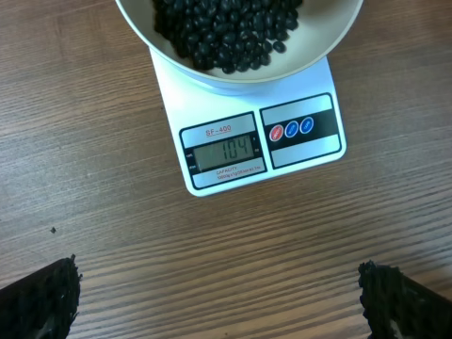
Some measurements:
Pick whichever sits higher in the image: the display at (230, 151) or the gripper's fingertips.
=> the display at (230, 151)
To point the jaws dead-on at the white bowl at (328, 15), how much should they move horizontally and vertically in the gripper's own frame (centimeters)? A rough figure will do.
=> 7cm right / 8cm up
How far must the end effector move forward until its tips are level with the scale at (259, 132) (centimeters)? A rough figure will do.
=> approximately 19cm
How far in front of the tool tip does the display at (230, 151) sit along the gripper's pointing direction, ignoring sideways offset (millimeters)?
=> approximately 181mm
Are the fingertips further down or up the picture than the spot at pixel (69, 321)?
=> up
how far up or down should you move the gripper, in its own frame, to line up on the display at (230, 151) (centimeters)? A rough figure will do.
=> 3cm down
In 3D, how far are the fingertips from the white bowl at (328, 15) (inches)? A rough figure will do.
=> approximately 8in
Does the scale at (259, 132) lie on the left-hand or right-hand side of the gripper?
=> right
